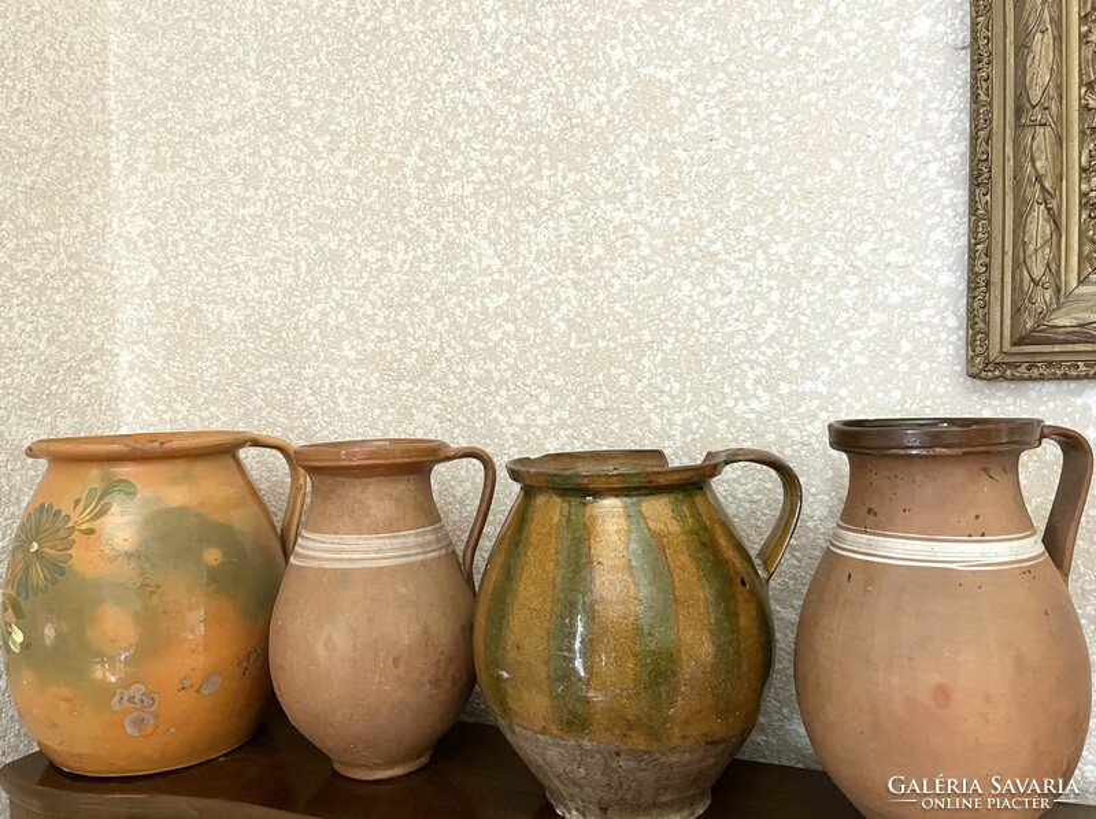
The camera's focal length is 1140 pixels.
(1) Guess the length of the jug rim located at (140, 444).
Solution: 18.7 cm
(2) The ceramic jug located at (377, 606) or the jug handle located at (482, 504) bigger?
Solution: the ceramic jug
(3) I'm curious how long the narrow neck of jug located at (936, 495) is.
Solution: 11.7 cm
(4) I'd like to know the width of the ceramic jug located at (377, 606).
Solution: 15.0 cm
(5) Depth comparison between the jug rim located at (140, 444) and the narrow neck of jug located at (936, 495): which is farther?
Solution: the jug rim
